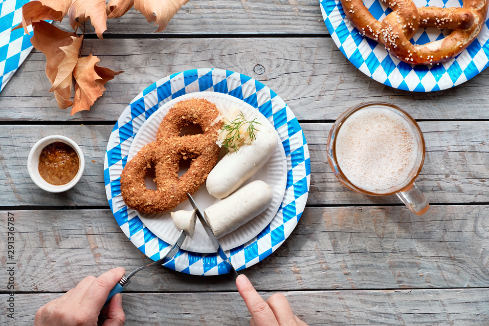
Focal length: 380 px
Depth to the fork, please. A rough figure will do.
42 centimetres, roughly.
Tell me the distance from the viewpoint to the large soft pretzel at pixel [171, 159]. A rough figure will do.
That's 41 centimetres.
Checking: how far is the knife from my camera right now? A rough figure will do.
Around 41 centimetres.
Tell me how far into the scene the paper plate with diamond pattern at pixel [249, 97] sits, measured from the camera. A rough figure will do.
The paper plate with diamond pattern at pixel [249, 97] sits about 43 centimetres away.
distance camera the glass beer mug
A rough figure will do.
About 40 centimetres from the camera.
